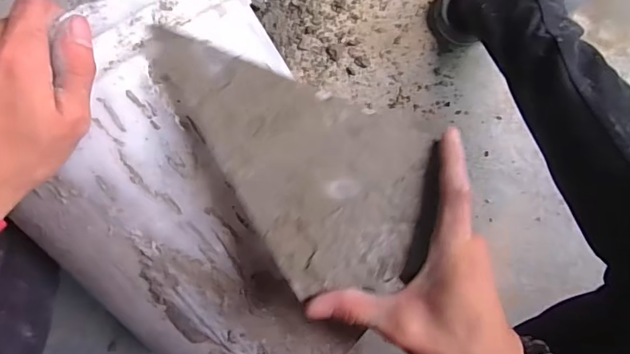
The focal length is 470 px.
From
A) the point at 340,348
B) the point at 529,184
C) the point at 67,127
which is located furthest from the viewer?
the point at 529,184

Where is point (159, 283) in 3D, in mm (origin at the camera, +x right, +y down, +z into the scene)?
(-112, 77, 337)

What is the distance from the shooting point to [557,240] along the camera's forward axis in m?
0.63

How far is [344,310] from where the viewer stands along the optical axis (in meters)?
0.28

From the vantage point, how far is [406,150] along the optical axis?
0.29 metres

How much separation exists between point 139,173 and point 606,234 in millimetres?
389

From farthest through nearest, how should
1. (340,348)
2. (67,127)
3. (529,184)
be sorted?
(529,184)
(340,348)
(67,127)

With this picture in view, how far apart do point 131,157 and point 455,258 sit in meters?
0.21

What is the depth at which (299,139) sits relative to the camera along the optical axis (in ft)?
0.95

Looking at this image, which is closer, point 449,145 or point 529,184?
point 449,145

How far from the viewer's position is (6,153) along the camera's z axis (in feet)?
0.81

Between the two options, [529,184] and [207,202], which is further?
[529,184]

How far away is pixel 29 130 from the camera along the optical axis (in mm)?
248

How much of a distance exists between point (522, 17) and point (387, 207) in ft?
1.18

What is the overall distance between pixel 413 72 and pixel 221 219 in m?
0.40

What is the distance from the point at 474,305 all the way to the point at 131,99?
247 millimetres

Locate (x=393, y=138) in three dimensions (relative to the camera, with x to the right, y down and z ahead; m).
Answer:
(0.049, -0.024, 0.296)

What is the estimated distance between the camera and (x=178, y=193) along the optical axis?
0.32 m

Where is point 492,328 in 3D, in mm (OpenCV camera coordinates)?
(108, 92, 285)

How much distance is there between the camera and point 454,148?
11.26 inches

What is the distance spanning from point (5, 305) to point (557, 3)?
60.9cm

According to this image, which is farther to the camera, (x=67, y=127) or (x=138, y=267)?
(x=138, y=267)

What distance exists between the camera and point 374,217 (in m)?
0.29
